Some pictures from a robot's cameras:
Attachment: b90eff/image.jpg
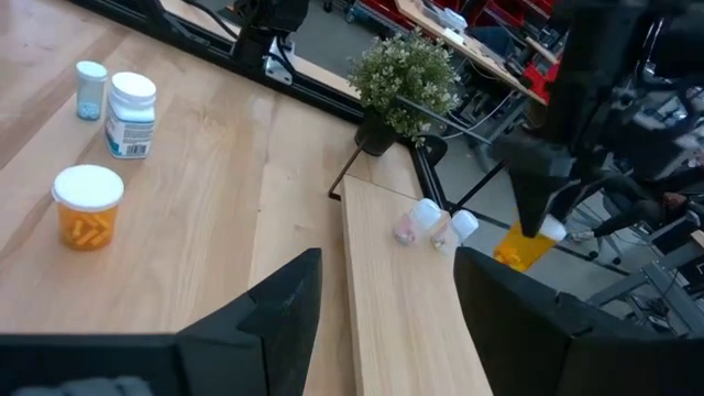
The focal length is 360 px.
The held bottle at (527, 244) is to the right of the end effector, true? Yes
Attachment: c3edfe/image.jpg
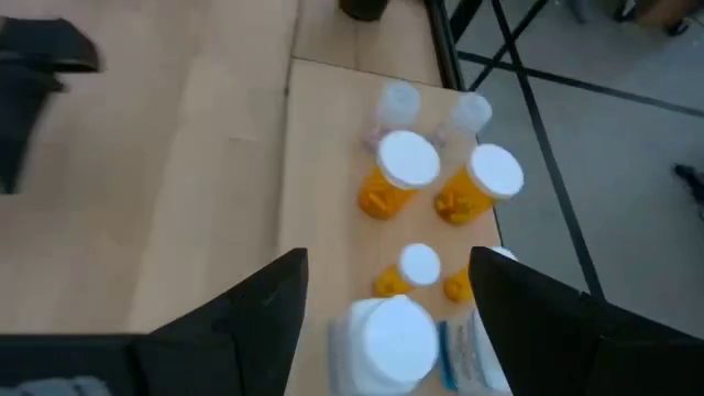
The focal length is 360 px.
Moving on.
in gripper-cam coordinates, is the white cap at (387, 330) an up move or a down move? down
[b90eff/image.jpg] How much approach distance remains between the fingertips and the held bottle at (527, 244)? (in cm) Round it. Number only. 22
